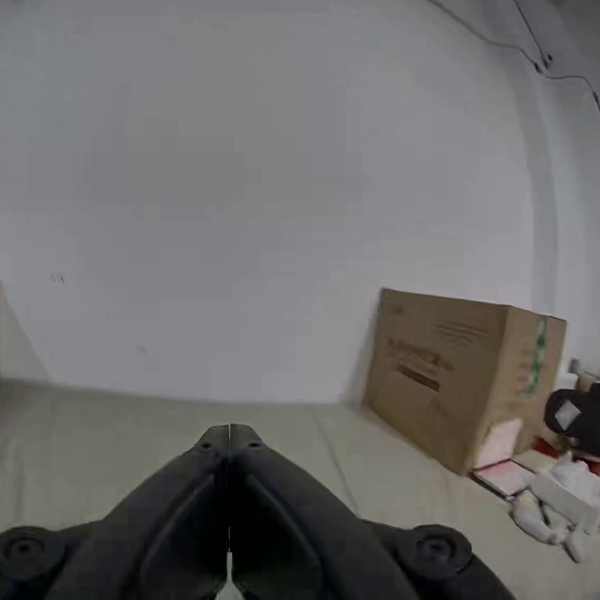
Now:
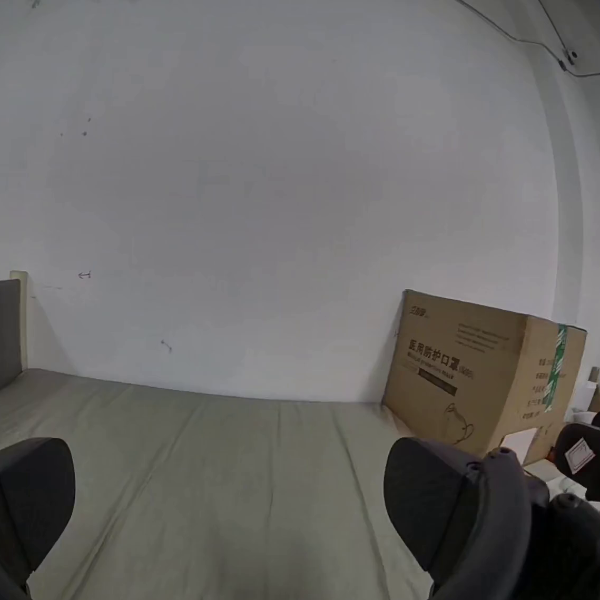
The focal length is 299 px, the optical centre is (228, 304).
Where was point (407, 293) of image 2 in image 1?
[384, 292]
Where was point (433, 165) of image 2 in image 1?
[407, 166]
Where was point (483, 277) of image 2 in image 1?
[459, 275]
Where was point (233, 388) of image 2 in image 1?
[211, 393]
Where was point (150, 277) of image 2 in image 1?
[125, 280]
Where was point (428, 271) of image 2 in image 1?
[404, 270]
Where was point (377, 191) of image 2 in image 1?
[352, 192]
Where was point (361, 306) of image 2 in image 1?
[339, 306]
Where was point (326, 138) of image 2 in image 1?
[302, 141]
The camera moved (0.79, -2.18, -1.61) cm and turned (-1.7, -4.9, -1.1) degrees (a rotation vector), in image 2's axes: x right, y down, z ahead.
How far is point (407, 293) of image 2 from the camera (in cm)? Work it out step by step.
Same point in image 1: (384, 292)
Lens distortion: too large to triangulate
Estimated depth ~ 110.0 cm
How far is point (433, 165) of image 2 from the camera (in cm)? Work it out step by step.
Same point in image 1: (407, 166)
Lens distortion: too large to triangulate
Estimated depth ~ 103.0 cm
